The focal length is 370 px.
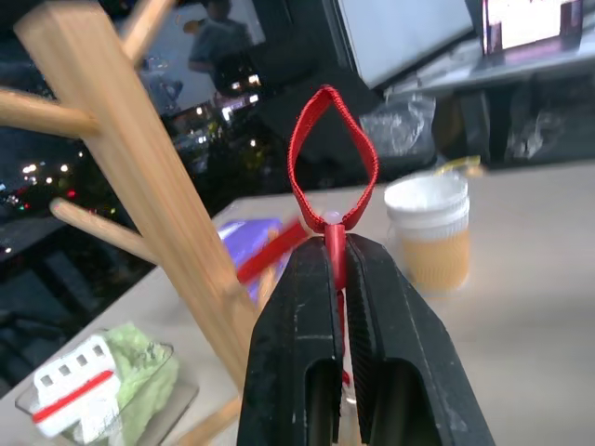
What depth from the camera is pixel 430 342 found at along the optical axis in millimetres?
64

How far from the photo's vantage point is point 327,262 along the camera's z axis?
0.08 meters

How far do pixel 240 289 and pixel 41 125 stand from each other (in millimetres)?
103

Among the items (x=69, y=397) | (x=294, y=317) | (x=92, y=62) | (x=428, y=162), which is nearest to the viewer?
(x=294, y=317)

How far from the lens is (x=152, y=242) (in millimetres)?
156

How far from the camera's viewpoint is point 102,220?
0.581ft

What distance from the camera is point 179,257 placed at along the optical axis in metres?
0.16

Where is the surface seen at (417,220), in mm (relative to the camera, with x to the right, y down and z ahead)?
(108, -3, 331)

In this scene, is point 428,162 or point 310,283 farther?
point 428,162

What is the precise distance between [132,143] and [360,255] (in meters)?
0.10

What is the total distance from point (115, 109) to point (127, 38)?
0.03 m

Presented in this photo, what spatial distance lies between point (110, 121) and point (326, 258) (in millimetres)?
103

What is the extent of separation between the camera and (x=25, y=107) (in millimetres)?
104

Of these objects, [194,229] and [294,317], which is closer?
[294,317]

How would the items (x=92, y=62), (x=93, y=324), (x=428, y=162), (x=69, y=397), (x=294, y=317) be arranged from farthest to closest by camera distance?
(x=428, y=162) > (x=93, y=324) > (x=69, y=397) > (x=92, y=62) > (x=294, y=317)

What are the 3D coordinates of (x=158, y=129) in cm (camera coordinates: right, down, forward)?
(-5.6, -3.8, 14.7)

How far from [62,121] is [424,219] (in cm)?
28.4

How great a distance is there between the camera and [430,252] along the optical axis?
34.6cm

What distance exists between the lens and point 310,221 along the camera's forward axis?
0.10 m

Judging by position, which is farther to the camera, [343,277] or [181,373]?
[181,373]

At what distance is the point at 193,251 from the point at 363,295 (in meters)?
0.10

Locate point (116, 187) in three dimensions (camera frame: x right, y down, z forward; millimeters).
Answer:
(-70, -14, 142)

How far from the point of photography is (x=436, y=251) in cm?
34.4
